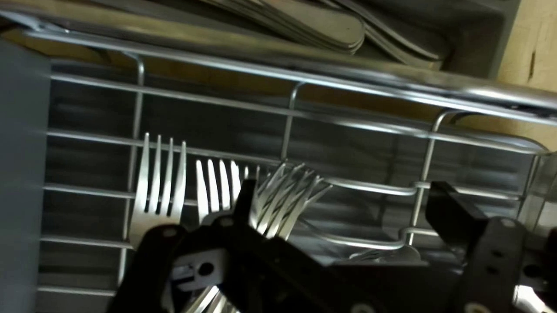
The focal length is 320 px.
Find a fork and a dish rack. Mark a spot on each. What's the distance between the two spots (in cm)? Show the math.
Fork: at (151, 215), depth: about 18.9 cm
Dish rack: at (82, 108), depth: about 18.5 cm
Difference in the image plane: about 7.4 cm
Depth difference = 18.9 - 18.5 = 0.4 cm
Straight-line distance = sqrt(difference in the image plane^2 + depth difference^2) = sqrt(7.4^2 + 0.4^2) = 7.4 cm
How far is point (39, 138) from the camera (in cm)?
16.8
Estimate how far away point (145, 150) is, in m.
0.188
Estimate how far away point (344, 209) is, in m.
0.221
